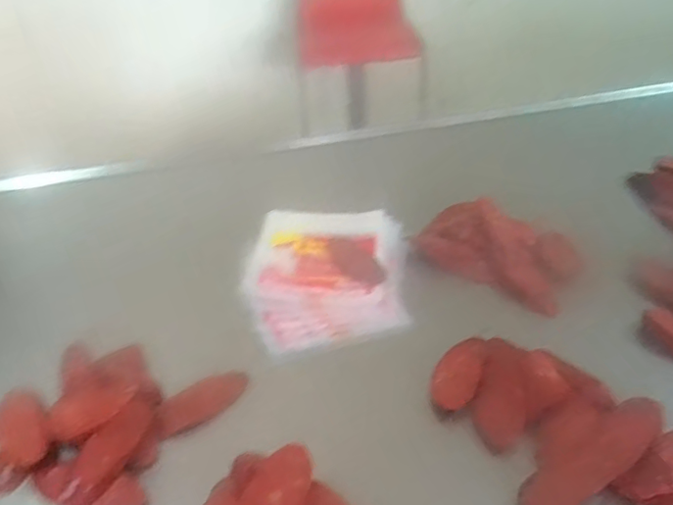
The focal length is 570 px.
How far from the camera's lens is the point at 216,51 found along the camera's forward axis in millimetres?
2062

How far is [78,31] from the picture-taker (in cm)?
191.5

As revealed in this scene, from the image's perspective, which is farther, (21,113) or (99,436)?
(21,113)

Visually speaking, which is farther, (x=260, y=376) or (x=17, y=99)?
(x=17, y=99)

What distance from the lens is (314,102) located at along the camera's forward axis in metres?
1.90

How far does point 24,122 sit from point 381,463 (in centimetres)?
196.3

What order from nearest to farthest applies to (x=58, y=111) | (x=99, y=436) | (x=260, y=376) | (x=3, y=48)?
(x=99, y=436) → (x=260, y=376) → (x=3, y=48) → (x=58, y=111)

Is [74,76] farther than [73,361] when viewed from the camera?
Yes

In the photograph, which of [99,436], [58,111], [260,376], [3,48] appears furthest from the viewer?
[58,111]

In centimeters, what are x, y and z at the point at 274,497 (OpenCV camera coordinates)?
(-4.3, 17.0, 39.4)

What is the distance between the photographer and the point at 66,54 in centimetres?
193.3

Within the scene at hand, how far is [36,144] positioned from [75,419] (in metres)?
1.86

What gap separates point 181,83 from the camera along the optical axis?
6.929ft

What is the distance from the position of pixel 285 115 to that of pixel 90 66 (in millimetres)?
703

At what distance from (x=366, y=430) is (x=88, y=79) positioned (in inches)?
75.54

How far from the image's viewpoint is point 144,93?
210.3cm

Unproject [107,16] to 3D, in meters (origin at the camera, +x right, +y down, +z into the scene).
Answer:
(-0.777, -0.800, 1.924)

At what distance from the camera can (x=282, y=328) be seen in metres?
0.60

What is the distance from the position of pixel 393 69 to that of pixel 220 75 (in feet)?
2.37

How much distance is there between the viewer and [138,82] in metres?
2.07

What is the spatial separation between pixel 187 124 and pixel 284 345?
1.80 meters

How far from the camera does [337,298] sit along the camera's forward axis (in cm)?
63.7

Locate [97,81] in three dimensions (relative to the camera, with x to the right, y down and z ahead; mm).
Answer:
(-856, -610, 2029)
